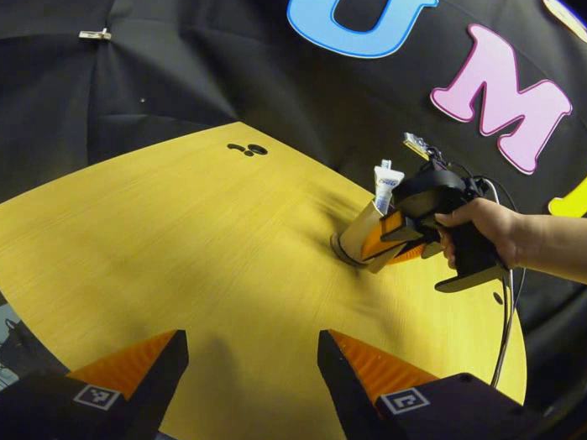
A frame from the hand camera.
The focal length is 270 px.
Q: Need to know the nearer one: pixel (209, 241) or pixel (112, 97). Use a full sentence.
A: Of the two, pixel (209, 241) and pixel (112, 97), the one nearest the camera is pixel (209, 241).
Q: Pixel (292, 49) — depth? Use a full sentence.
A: From where the picture was taken, pixel (292, 49) is about 22in away.
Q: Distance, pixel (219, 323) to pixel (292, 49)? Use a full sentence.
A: The actual distance between pixel (219, 323) and pixel (292, 49) is close to 27in.
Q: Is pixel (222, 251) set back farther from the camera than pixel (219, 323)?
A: yes
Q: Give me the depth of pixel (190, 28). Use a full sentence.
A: Relative to the camera, pixel (190, 28) sits at a depth of 20in.
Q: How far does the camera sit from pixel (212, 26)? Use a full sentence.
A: The camera sees pixel (212, 26) at a depth of 21in.
